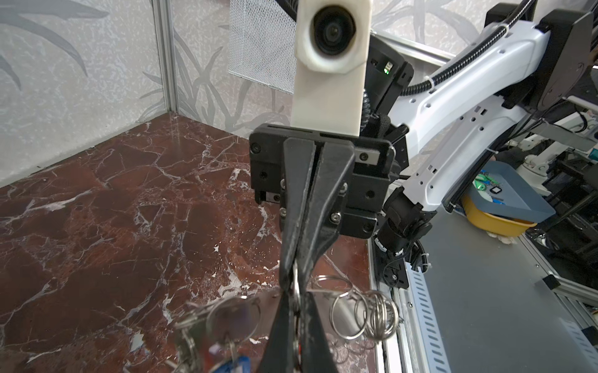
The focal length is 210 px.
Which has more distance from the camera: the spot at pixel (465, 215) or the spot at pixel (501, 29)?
The spot at pixel (465, 215)
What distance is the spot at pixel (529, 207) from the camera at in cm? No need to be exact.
64 cm
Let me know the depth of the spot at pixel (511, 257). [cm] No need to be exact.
61 cm
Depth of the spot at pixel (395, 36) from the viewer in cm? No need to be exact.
54 cm
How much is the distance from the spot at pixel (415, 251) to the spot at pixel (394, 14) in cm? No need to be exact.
56 cm
